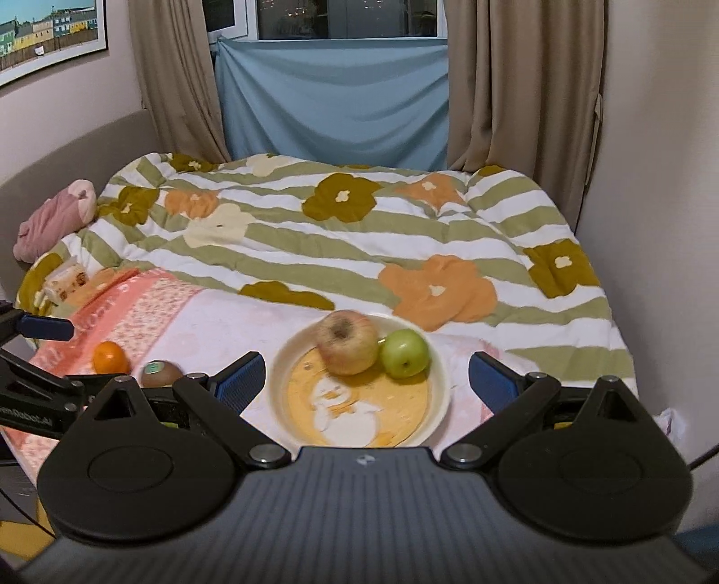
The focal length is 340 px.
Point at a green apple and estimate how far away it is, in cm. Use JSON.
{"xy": [403, 351], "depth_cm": 35.1}
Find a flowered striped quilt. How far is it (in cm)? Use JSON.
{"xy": [477, 256], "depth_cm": 82.2}
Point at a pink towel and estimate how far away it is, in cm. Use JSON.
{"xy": [78, 210], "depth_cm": 85.2}
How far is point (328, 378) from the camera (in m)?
0.377
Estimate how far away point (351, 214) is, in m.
0.979
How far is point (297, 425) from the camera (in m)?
0.327
